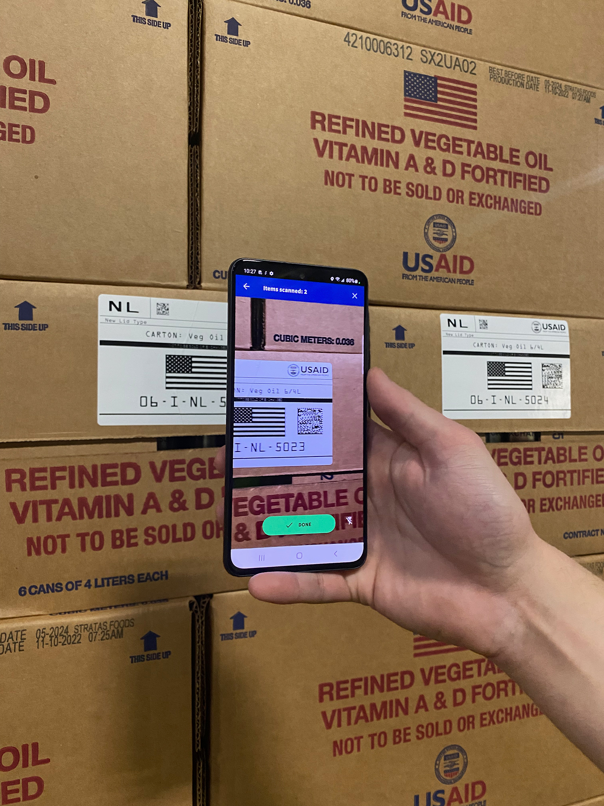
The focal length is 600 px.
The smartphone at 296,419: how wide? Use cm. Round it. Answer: 7 centimeters
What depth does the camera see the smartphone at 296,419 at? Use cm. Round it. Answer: 31 centimeters
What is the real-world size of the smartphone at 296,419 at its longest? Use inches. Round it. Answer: 6 inches
